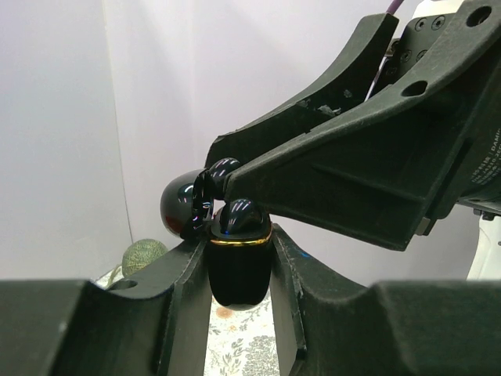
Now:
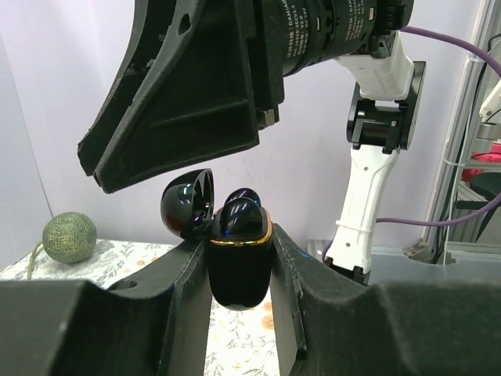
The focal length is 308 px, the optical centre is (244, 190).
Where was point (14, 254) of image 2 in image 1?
[95, 272]
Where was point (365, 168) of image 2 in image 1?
[499, 243]
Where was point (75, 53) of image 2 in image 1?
[171, 88]
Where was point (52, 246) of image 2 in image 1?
[129, 272]
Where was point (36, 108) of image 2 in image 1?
[130, 137]
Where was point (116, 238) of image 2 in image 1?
hidden
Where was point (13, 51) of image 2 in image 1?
[119, 85]
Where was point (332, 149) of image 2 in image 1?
hidden
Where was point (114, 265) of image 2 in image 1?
hidden
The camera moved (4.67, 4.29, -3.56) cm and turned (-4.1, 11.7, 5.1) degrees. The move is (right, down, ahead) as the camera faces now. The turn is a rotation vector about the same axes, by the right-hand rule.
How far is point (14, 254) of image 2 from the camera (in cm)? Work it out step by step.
Match in image 1: (95, 272)
Lens distortion: small
Corrected for the turn = (95, 272) rotated by (4.1, -11.7, -5.1) degrees = (20, 275)
Disparity in y = 275 - 254 = 21 px
Pixels from centre = 275 - 190 = 85 px
Depth = (focal length × move down - pixels from centre × move ahead) / disparity = (308 × 4.29 - 85 × (-3.56)) / 21 = (1321.32 - (-302.6)) / 21 = 1623.92 / 21 = 77.3 cm
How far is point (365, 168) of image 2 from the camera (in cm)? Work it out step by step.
Match in image 1: (499, 243)
Lens distortion: small
Corrected for the turn = (499, 243) rotated by (4.1, -11.7, -5.1) degrees = (408, 198)
Disparity in x = 408 - 365 = 43 px
Pixels from centre = 408 - 244 = 164 px
Depth = (focal length × move right - pixels from centre × move ahead) / disparity = (308 × 4.67 - 164 × (-3.56)) / 43 = (1438.36 - (-583.84)) / 43 = 2022.2 / 43 = 47.0 cm
